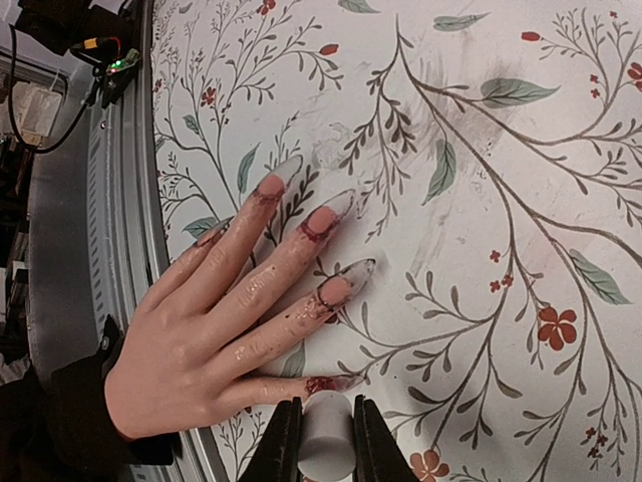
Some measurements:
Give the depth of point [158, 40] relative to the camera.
Looks like 28.4cm.
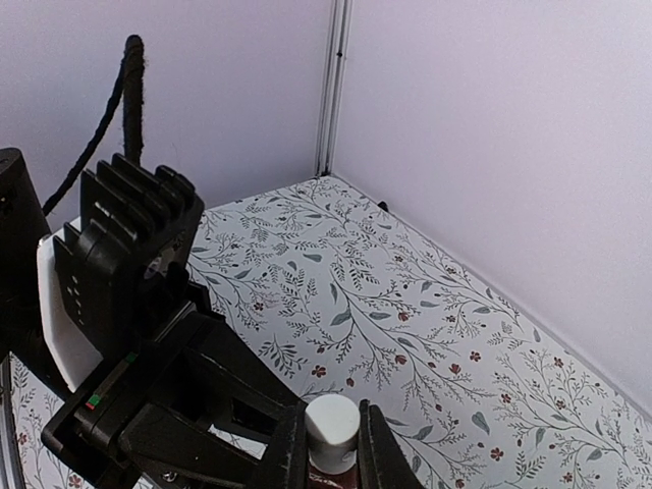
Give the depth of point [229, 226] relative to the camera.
Looks like 60.2cm.
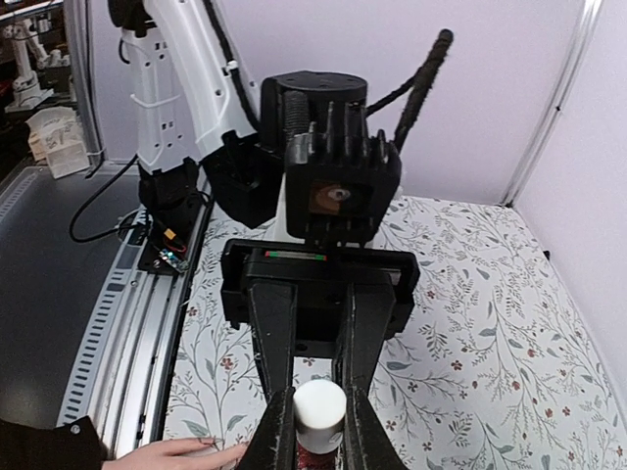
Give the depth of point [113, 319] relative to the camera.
Looks like 39.6cm.
